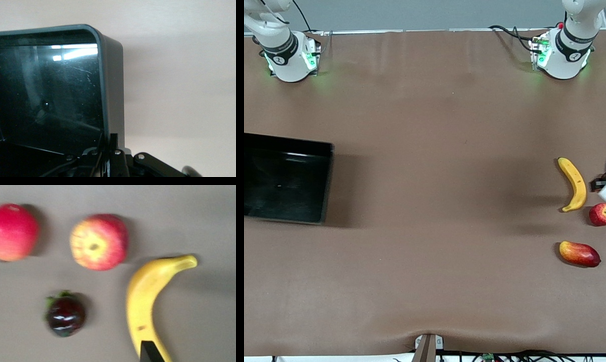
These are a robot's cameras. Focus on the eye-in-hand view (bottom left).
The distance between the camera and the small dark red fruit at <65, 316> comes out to 351 mm.
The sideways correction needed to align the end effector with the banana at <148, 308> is 95 mm right.
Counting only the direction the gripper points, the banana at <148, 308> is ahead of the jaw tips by 158 mm.
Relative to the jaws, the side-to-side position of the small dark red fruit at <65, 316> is 12 mm left.
